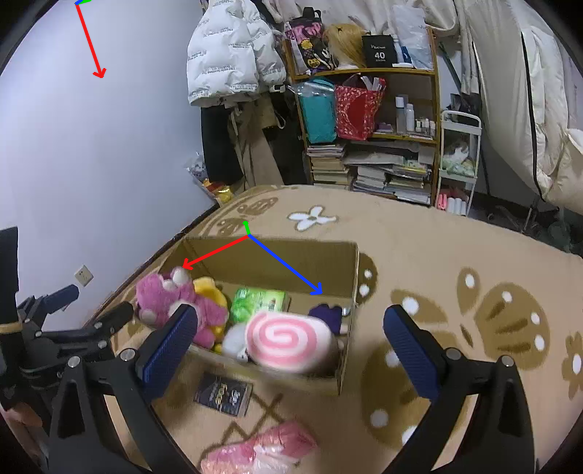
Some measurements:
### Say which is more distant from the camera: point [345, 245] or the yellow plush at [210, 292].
the yellow plush at [210, 292]

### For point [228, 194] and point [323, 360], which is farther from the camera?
point [228, 194]

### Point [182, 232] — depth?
1284 mm

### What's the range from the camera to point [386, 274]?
325 mm

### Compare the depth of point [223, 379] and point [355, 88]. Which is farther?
point [355, 88]

